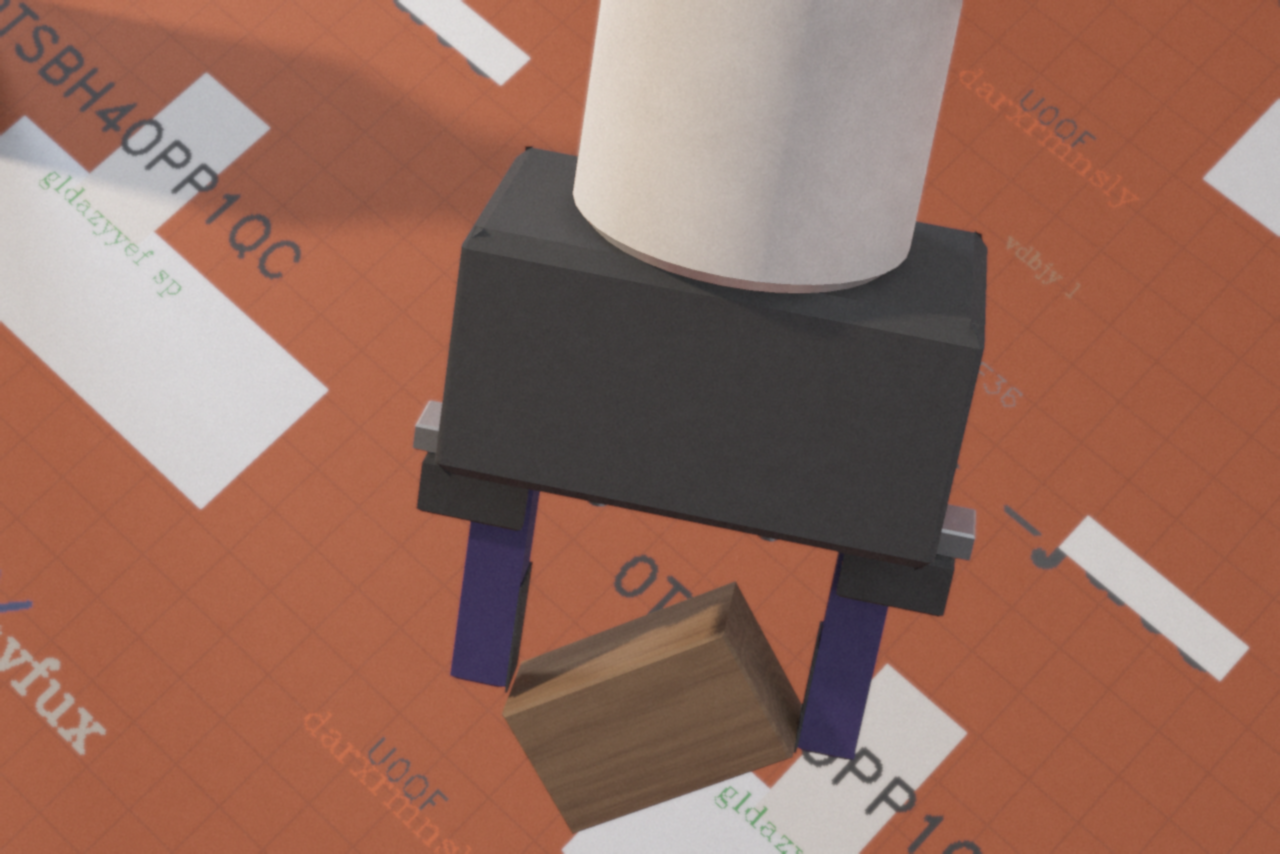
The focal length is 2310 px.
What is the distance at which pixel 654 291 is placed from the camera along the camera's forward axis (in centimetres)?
42.4

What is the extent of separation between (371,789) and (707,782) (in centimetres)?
23.7

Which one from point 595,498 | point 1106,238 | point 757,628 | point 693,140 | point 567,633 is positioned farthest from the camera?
point 1106,238

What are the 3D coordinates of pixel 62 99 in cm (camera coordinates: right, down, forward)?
(-19.9, -11.3, 79.4)

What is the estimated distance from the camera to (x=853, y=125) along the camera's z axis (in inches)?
15.96

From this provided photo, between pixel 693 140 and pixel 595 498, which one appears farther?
pixel 595 498

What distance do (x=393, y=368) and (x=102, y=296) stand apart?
10.1 cm

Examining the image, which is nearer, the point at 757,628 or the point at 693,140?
the point at 693,140

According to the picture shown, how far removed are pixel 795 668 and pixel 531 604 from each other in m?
0.09

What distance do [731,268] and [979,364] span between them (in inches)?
1.93

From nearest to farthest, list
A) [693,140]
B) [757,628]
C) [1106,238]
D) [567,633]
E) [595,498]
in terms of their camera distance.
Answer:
[693,140] → [595,498] → [757,628] → [567,633] → [1106,238]

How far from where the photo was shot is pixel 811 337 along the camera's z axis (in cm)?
42.3

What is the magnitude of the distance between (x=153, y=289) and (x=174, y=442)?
5.6 centimetres

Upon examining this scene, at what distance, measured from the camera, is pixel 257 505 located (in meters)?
0.74

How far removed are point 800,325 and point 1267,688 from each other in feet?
1.13

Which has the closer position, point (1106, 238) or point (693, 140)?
point (693, 140)

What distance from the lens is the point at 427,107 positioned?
79.0 centimetres

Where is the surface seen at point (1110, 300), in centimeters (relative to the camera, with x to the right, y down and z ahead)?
(15.5, -4.2, 75.9)

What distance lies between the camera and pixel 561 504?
28.92 inches

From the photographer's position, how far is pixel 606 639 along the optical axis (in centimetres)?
49.6

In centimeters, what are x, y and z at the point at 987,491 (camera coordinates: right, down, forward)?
(11.1, 2.1, 73.4)

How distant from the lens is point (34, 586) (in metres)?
0.73

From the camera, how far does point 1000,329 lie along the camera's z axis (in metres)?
0.76
